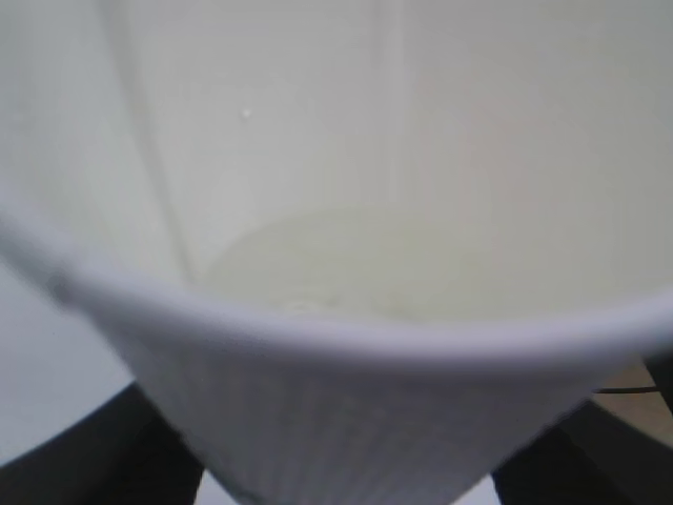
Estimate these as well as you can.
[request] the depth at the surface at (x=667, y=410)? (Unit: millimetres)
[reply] Around 350 mm
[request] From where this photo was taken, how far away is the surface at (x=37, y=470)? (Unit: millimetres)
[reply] Around 69 mm
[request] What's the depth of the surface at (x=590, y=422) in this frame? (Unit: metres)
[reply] Around 0.082 m
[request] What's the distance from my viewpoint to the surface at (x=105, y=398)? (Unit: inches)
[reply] Around 12.3 in
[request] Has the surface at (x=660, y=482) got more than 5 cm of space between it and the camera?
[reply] Yep
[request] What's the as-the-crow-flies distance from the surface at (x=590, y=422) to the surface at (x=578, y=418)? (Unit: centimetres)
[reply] Around 0.2 cm
